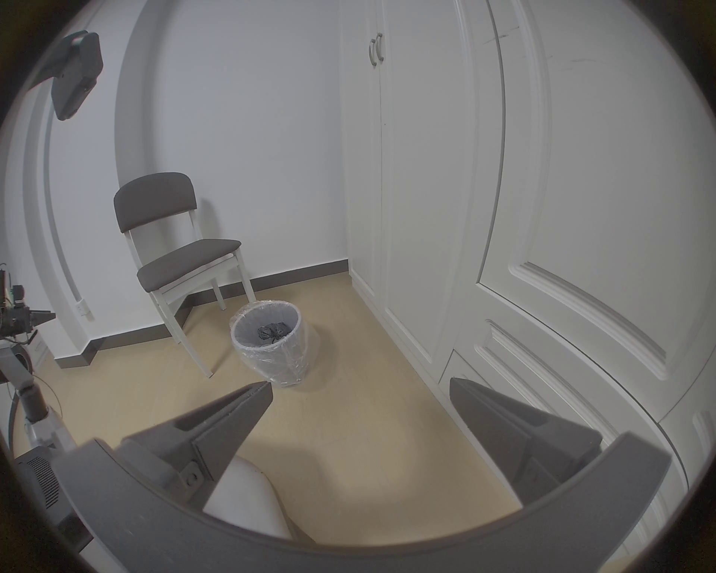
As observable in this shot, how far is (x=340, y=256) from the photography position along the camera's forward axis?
4.261 ft

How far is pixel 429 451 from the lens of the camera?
1.402 ft

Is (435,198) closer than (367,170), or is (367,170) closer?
(435,198)

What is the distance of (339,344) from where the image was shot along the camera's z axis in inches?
31.56

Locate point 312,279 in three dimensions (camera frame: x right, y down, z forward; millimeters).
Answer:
(-308, -52, 1294)

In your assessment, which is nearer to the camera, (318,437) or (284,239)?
(318,437)

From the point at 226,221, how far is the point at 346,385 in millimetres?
1036

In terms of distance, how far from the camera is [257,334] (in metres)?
0.611

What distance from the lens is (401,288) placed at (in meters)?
0.618

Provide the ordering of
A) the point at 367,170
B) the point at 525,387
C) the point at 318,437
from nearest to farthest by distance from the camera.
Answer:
1. the point at 525,387
2. the point at 318,437
3. the point at 367,170

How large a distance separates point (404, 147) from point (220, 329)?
1.111 metres

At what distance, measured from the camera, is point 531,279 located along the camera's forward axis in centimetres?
23.3

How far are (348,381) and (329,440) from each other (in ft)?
0.710

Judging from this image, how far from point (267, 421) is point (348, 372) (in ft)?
1.078

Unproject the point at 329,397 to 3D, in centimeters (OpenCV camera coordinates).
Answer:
(-9.5, 36.9, 59.7)

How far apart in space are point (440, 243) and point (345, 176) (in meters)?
0.668

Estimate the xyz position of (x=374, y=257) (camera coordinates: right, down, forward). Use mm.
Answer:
(65, -118, 764)

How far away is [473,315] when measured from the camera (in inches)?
14.03

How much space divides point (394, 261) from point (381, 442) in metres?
0.556

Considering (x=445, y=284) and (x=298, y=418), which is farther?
(x=298, y=418)

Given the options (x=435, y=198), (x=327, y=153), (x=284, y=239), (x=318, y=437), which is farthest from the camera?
(x=284, y=239)

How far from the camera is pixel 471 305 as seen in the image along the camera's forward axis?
0.356 metres

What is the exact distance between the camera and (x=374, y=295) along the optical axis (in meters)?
0.842
